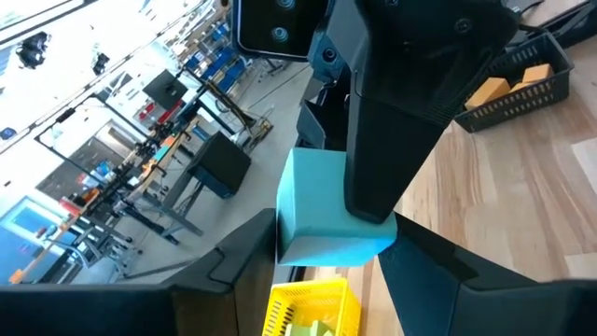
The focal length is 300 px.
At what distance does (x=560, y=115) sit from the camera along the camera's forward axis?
16.06 inches

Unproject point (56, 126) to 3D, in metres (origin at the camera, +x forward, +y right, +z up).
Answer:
(4.017, -3.285, 0.595)

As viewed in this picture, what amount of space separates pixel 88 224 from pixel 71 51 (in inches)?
93.94

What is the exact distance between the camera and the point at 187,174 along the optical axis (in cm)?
361.0

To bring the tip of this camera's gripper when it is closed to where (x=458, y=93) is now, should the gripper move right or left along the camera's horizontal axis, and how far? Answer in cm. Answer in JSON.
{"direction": "right", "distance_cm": 3.5}

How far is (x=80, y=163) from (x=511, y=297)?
5.103 m

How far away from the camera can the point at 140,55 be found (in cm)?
452.7

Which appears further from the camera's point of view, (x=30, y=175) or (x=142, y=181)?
(x=30, y=175)

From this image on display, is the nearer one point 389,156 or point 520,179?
point 389,156

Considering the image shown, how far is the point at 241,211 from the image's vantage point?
332.2 cm

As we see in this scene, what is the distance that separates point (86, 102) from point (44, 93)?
459mm

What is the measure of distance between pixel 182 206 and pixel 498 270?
4.153 m

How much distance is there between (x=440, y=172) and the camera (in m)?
0.490

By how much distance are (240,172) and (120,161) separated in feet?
6.199

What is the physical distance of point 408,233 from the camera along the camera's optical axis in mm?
83

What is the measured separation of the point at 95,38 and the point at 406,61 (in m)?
5.412

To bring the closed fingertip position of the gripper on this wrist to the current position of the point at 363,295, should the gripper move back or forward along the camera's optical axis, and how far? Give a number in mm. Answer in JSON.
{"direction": "forward", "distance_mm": 324}

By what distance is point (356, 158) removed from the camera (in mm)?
83

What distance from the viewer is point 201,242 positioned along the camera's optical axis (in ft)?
11.533

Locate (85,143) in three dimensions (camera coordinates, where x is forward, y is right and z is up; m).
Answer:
(4.172, -3.003, 0.383)

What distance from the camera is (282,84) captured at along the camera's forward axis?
17.640ft

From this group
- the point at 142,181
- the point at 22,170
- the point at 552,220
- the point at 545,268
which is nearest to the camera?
the point at 545,268

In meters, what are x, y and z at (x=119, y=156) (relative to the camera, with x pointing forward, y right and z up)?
(4.361, -2.641, 0.209)

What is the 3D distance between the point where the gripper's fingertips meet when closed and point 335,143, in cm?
4.0

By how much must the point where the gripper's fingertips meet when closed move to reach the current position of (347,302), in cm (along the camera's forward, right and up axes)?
(27.9, 5.0, -15.2)

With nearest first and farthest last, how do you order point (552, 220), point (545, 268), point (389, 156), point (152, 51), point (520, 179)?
point (389, 156) → point (545, 268) → point (552, 220) → point (520, 179) → point (152, 51)

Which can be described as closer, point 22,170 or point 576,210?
point 576,210
